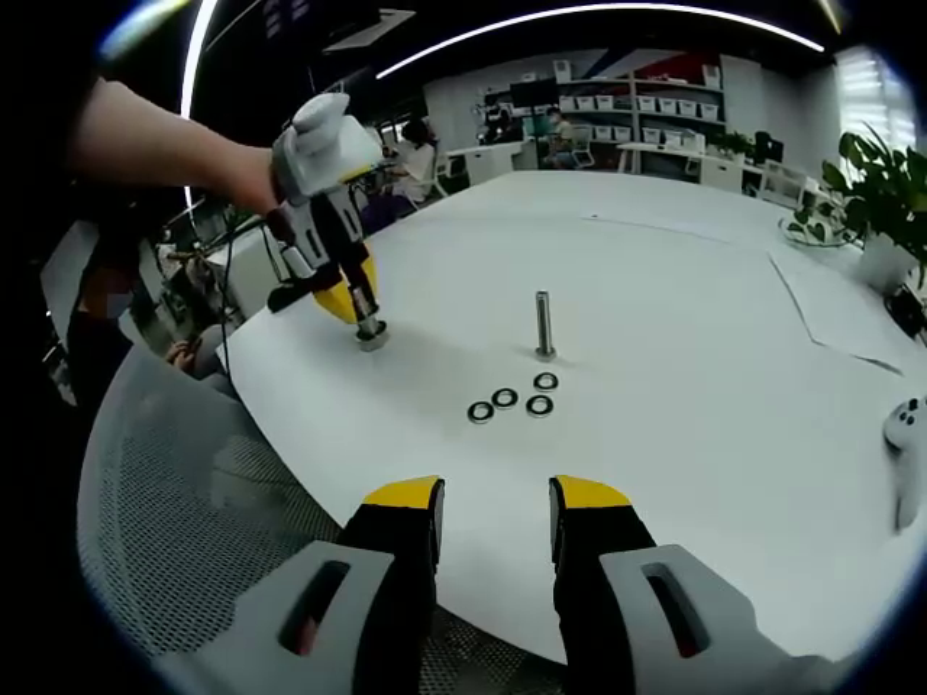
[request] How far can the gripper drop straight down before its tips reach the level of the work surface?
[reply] 5.2cm
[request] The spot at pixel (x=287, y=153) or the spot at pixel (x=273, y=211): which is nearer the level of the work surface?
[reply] The spot at pixel (x=273, y=211)
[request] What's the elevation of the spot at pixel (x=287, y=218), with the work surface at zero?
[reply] 15.9cm
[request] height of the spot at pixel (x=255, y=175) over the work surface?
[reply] 20.9cm
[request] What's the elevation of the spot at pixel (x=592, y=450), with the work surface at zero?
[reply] 0.0cm
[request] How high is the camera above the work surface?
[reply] 17.7cm
